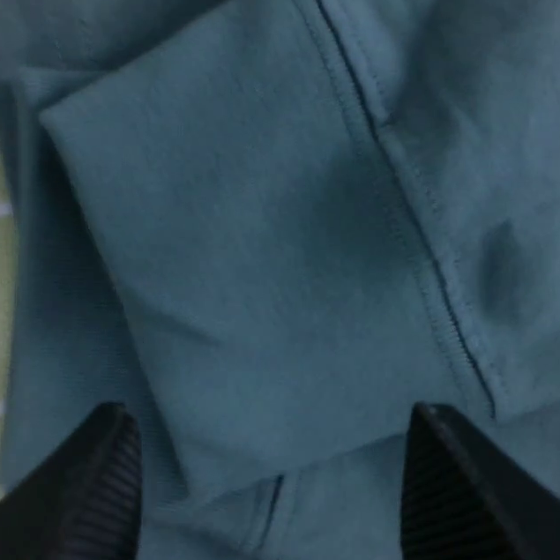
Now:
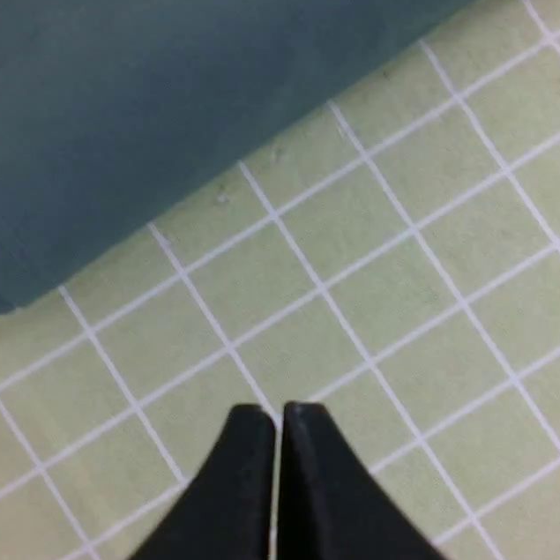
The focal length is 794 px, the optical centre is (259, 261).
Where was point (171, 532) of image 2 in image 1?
on the gripper
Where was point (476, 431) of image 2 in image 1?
out of view
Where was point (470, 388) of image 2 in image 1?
out of view
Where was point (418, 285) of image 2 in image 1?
out of view
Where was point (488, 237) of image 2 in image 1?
out of view
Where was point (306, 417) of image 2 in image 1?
on the gripper
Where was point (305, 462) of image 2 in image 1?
on the gripper
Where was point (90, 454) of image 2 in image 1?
out of view
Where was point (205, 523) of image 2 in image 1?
on the gripper
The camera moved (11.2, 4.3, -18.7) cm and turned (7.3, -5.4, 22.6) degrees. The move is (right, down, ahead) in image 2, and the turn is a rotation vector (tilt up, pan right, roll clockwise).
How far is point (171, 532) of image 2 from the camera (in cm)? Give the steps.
Same point in image 1: it moves with the camera, so can't triangulate
Depth: about 8.0 cm
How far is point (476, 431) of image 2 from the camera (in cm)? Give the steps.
Same point in image 1: out of view, so can't triangulate
Depth: about 33.9 cm
